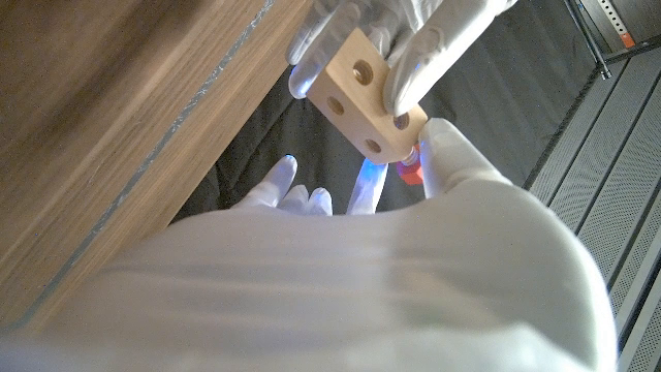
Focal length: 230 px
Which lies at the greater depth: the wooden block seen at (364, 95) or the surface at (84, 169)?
The surface at (84, 169) is more distant.
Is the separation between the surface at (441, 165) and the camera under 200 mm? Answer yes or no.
yes
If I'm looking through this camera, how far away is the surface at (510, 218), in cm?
I'd estimate 6.3 cm.
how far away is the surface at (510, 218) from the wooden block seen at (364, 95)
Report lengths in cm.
Roughly 8.2 cm in a straight line.
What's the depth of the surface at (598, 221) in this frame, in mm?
I'd say 1328 mm.
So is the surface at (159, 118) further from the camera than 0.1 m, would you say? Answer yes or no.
yes
